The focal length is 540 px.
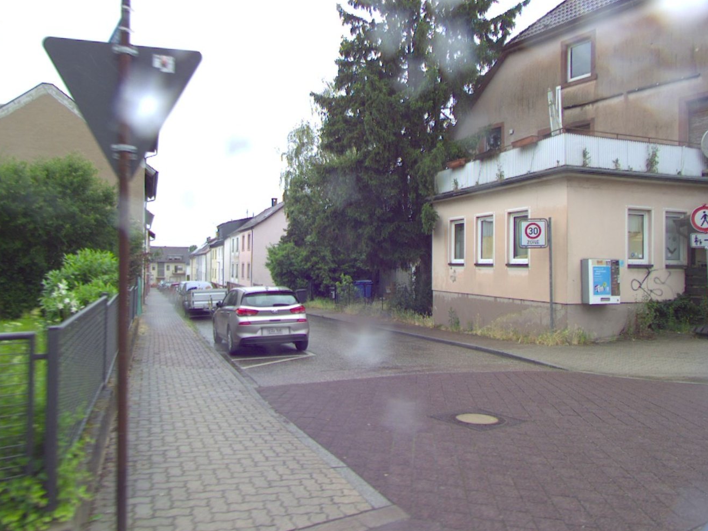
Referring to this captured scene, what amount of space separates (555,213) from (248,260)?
4299 centimetres

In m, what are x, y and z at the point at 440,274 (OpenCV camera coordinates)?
(2.86, 0.29, 18.44)

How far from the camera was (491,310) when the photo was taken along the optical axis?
16.0 meters

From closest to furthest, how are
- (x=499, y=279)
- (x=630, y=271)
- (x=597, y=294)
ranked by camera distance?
(x=597, y=294)
(x=630, y=271)
(x=499, y=279)

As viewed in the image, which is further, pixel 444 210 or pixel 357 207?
pixel 357 207

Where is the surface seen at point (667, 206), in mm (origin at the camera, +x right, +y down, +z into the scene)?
(7873, -1445, 14436)

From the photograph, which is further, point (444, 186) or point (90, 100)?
point (444, 186)

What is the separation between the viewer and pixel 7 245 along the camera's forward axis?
14.9 meters

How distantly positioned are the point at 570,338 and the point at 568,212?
284 centimetres

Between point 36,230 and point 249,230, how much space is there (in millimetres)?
38082

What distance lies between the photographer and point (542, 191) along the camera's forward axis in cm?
1389

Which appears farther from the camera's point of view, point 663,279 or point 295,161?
point 295,161

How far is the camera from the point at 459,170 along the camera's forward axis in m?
17.5

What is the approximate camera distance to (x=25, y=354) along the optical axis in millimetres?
7686

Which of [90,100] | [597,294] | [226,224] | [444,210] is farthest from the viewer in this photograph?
[226,224]

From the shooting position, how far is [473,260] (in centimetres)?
1665

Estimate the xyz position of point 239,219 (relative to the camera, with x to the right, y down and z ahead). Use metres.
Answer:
(-15.81, -6.06, 72.83)

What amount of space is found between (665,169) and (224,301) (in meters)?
11.6

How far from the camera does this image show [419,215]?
1964 centimetres

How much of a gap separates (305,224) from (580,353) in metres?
25.8

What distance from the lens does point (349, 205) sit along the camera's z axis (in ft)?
67.1

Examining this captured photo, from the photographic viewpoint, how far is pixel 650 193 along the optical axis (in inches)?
562

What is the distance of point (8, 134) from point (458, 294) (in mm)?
21193
